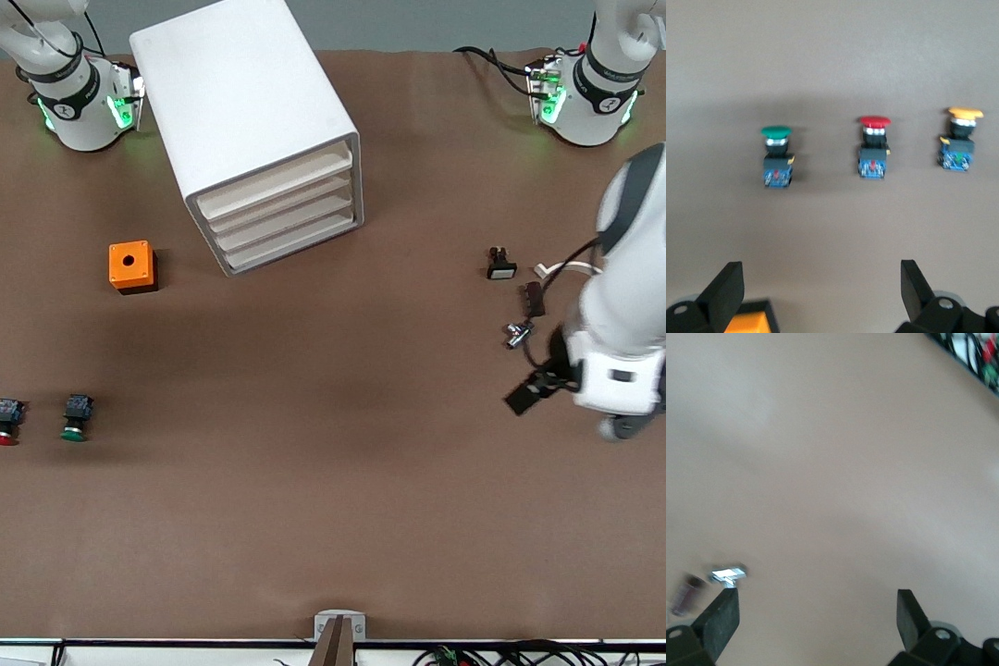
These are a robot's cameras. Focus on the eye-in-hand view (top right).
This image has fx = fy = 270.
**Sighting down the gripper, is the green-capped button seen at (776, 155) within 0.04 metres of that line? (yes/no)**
no

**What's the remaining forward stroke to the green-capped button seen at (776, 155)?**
Something like 194 millimetres.

